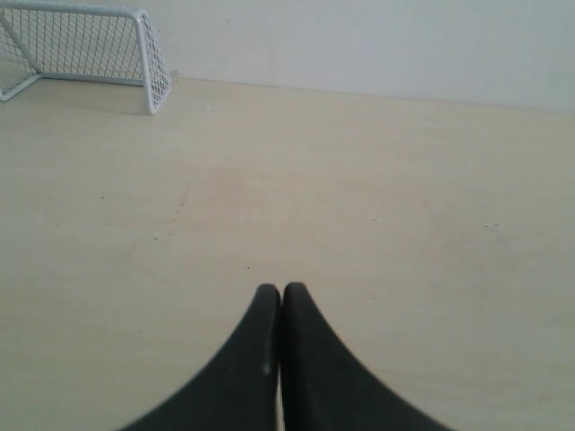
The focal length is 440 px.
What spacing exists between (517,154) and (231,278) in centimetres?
39.9

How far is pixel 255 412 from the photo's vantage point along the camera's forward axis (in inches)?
2.46

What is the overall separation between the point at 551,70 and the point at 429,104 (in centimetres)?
16.5

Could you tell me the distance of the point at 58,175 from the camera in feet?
1.51

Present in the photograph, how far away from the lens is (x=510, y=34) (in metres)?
0.59

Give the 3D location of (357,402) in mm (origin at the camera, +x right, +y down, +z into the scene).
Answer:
(10, 30, 66)

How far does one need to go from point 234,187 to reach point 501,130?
0.38m

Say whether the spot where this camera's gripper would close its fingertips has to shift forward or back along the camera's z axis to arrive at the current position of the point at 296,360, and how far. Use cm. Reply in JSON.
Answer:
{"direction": "back", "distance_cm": 3.9}

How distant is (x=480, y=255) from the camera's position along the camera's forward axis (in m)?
0.40

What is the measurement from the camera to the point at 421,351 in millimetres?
313

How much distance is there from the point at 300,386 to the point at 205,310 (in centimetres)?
27.2

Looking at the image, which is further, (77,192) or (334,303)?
(77,192)

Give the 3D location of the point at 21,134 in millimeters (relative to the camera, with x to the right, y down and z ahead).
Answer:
(-310, -74, 523)

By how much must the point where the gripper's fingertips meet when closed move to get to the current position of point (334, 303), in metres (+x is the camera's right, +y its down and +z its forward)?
(0.038, 0.050, 0.224)

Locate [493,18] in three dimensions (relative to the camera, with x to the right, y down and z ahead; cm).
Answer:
(27.0, -23.4, 58.3)

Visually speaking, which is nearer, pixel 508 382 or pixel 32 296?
pixel 508 382

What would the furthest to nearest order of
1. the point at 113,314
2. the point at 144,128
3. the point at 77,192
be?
the point at 144,128 > the point at 77,192 > the point at 113,314

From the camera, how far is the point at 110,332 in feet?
1.02

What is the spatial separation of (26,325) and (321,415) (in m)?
0.32

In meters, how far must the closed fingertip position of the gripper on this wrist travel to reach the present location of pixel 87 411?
0.21

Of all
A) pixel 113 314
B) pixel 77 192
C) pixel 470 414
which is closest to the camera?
pixel 470 414

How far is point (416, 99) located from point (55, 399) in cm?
58.6

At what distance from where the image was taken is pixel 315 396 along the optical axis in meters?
0.07

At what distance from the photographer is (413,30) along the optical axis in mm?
603

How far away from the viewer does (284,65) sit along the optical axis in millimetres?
657

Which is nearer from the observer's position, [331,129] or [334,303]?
[334,303]

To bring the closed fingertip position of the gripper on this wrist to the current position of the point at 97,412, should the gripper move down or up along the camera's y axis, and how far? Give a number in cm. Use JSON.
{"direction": "down", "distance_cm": 9.6}
